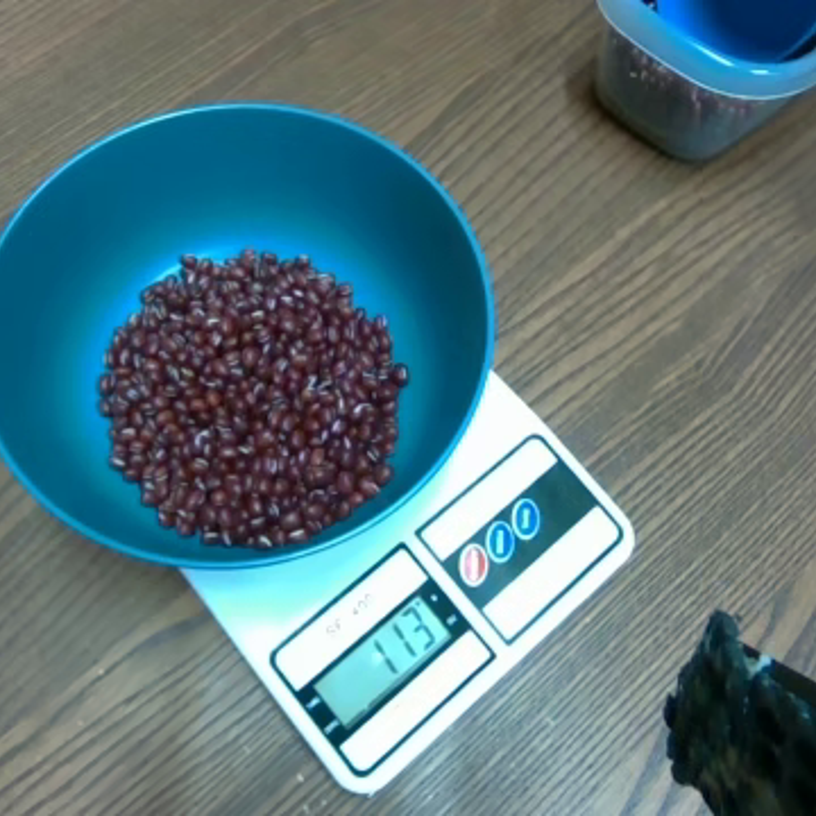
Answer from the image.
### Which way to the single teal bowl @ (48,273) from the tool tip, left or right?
left

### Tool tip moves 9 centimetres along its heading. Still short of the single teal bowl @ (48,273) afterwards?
yep

